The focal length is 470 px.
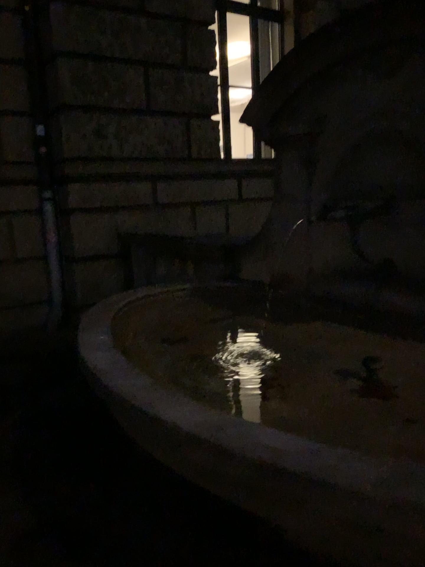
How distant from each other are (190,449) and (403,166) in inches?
69.0

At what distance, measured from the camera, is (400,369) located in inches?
100

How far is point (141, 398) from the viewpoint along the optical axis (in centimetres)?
153

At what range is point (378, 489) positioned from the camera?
104 cm

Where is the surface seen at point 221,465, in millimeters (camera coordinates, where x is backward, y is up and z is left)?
(-1311, -520, -27)

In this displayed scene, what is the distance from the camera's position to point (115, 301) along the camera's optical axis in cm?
292

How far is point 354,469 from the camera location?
3.60 feet

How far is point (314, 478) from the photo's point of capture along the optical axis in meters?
1.11

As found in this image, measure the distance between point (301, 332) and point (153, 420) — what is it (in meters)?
1.60

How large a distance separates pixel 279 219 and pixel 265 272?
38 cm

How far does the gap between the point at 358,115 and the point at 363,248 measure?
70cm

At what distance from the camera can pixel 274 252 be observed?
10.1ft

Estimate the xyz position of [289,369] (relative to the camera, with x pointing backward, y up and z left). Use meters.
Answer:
(-3.05, -0.60, -0.51)

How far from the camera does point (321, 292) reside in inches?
110

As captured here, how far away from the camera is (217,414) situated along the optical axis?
1.40m

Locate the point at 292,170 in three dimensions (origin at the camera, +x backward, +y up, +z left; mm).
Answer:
(-2818, 635, -480)

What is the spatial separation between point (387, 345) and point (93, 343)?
5.06ft
